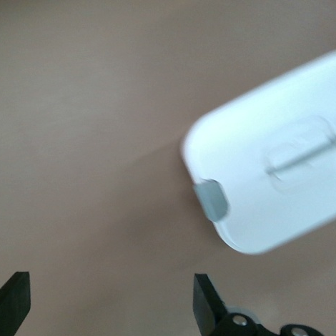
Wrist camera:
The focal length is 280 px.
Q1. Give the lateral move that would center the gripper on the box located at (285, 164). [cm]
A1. 25.2 centimeters to the right, more or less.

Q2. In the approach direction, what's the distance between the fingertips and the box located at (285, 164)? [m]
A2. It's 0.271 meters.

